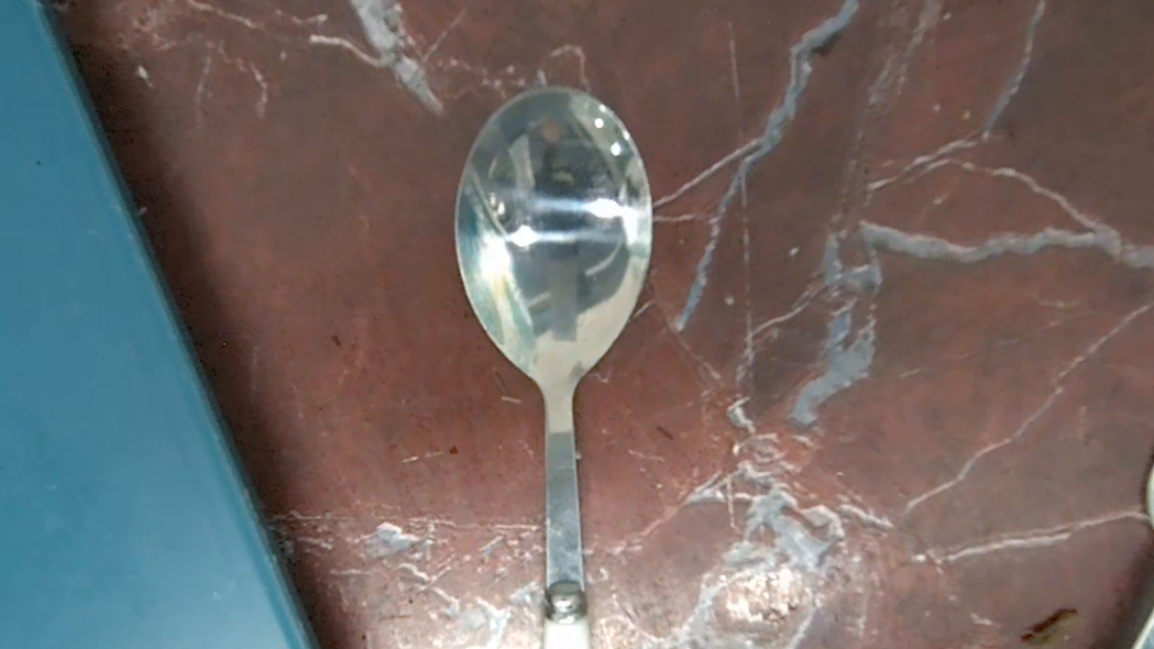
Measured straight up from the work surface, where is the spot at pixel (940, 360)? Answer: Its height is 0.000 m.
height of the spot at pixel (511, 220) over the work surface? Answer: Its height is 0.025 m.
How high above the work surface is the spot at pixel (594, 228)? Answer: Its height is 0.025 m.
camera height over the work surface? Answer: It's 0.154 m up.
